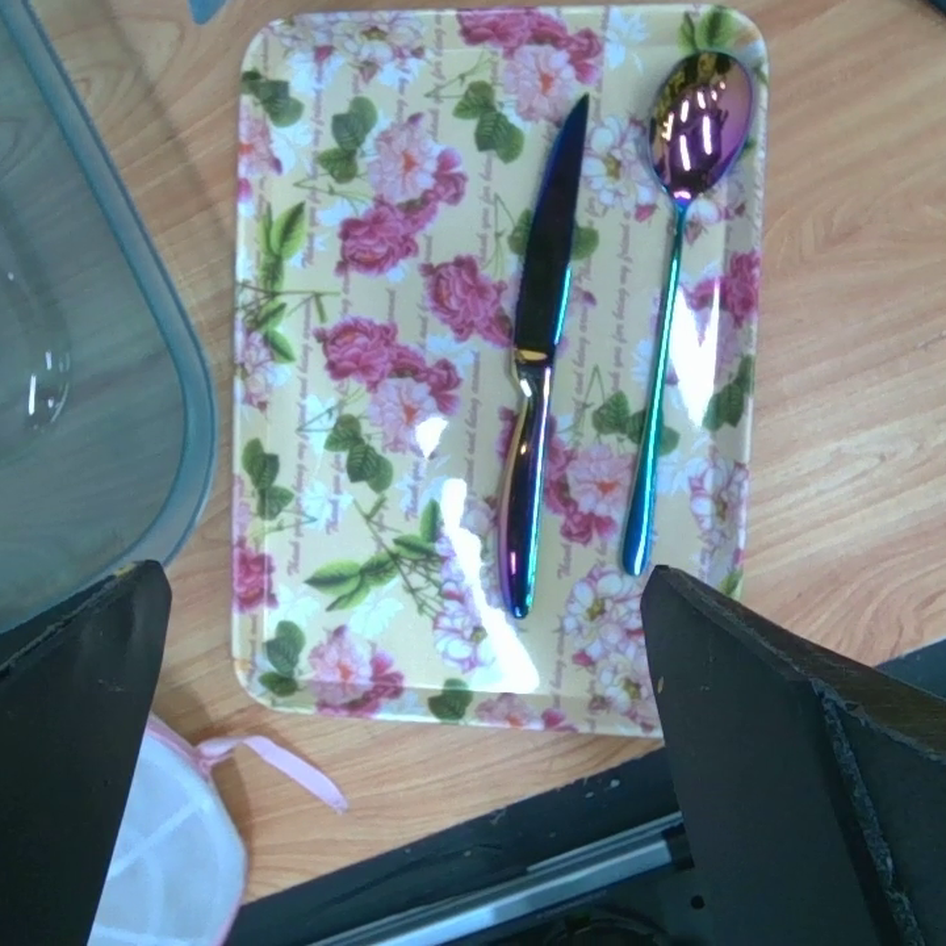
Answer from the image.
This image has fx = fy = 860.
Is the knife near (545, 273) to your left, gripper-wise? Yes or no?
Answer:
no
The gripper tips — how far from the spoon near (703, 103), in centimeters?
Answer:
27.8 cm in a straight line.
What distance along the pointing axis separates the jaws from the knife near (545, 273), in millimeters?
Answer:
Looks like 213 mm.
